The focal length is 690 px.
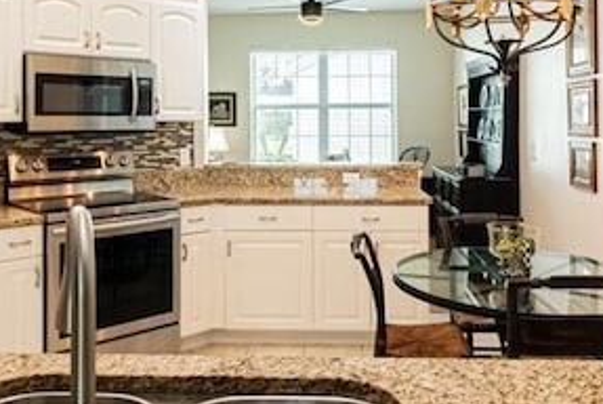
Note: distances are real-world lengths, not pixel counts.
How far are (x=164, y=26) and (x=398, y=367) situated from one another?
3409mm

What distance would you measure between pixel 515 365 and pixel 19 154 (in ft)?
10.8

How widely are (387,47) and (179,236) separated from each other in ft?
17.4

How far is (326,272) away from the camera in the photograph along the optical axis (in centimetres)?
424

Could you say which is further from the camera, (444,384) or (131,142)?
(131,142)

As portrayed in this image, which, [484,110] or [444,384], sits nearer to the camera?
[444,384]

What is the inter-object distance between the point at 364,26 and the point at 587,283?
6.80 m

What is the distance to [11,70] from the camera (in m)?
3.49

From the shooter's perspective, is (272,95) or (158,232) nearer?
(158,232)

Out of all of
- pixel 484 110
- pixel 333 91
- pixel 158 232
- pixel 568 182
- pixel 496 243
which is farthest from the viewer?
pixel 333 91

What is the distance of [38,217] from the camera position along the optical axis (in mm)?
3301

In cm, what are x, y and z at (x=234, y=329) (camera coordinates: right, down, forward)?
(-42, 77, 427)

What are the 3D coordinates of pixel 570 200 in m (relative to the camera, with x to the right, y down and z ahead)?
(1.70, -0.02, 4.47)

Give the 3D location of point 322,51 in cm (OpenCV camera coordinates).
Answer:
(25, -190, 856)

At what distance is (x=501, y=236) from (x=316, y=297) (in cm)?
169

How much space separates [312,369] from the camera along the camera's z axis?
3.89 feet

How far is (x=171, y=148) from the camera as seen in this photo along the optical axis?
4.55 m

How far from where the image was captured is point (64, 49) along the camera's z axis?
3.70m

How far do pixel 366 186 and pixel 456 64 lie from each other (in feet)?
13.7

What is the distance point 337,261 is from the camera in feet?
13.9

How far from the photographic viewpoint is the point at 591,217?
4060 millimetres

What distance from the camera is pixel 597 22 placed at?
3805 millimetres

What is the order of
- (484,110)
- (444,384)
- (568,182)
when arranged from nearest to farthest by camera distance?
(444,384)
(568,182)
(484,110)
